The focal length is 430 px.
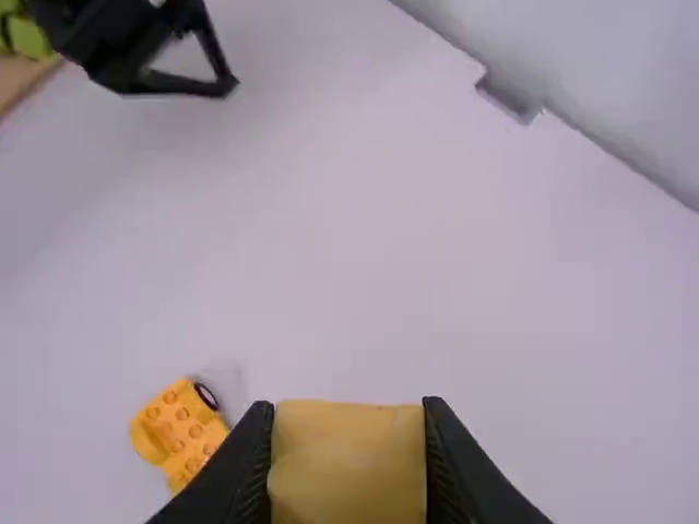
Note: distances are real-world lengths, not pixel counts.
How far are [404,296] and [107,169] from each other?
11.47 inches

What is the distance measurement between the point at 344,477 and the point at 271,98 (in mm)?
397

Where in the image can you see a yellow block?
(347, 469)

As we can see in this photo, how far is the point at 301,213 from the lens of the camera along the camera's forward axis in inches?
15.15

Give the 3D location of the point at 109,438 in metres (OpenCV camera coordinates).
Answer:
(-0.187, 0.133, 0.330)

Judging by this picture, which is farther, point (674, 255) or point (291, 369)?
point (674, 255)

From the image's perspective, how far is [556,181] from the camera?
406 millimetres

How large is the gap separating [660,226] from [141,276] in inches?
18.65

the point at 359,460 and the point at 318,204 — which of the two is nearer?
the point at 359,460

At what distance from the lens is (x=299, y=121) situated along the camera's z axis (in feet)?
1.342

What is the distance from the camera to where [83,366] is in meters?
0.342

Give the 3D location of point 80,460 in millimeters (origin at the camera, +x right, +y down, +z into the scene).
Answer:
(-207, 148, 325)

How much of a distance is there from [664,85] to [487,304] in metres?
0.237

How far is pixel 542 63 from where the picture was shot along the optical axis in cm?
41.8

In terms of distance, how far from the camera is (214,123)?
1.325 ft

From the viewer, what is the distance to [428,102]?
1.387 feet

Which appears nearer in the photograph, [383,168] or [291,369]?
[291,369]

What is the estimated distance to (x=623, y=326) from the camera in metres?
0.372
